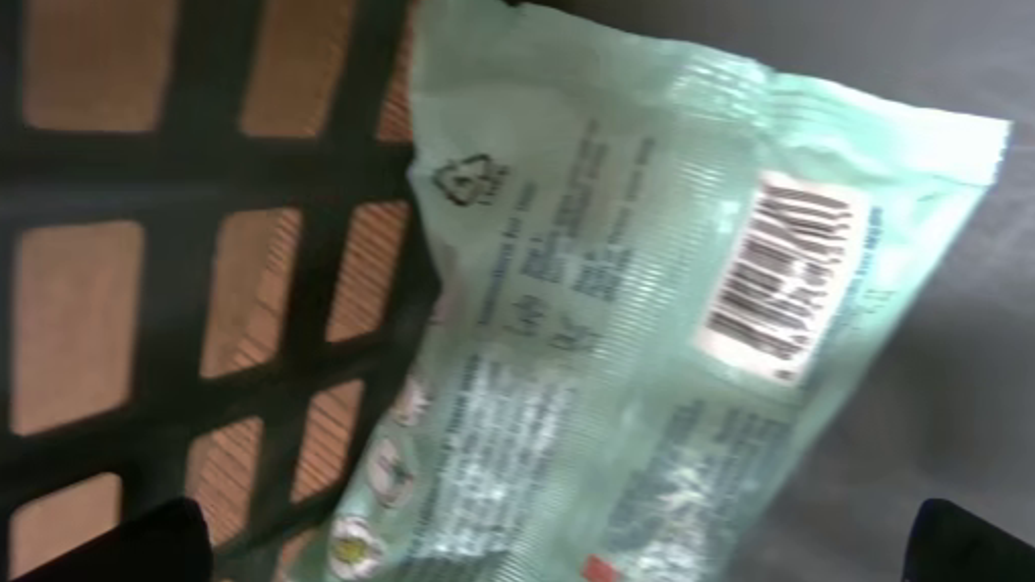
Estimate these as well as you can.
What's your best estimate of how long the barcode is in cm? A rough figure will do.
3
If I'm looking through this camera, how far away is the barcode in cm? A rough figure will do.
9
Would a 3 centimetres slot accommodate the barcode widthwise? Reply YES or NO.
YES
